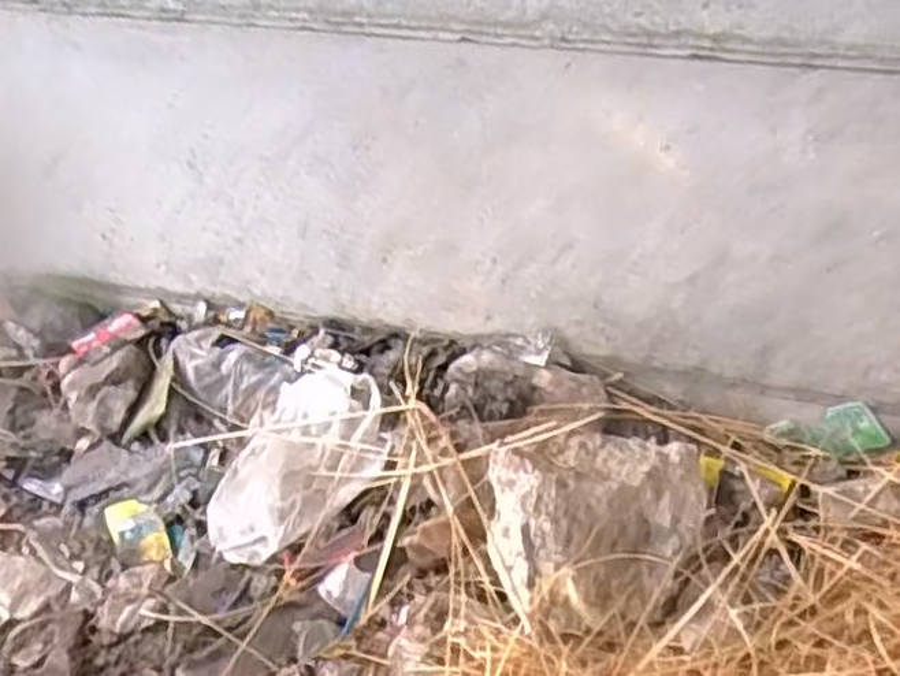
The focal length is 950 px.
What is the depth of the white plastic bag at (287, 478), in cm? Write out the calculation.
Endpoints: (213, 548), (377, 386)
True size ≈ 26.2 cm
Apparent size = √((377 − 213)² + (548 − 386)²) = 231 px
Distance from the camera = focal length × true size ÷ apparent size = 950 × 26.2 ÷ 231 = 107.7 cm
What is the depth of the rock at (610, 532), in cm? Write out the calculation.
Endpoints: (486, 533), (702, 533)
True size ≈ 21.4 cm
Apparent size = 702 − 486 = 216 px
Distance from the camera = focal length × true size ÷ apparent size = 950 × 21.4 ÷ 216 = 94.1 cm
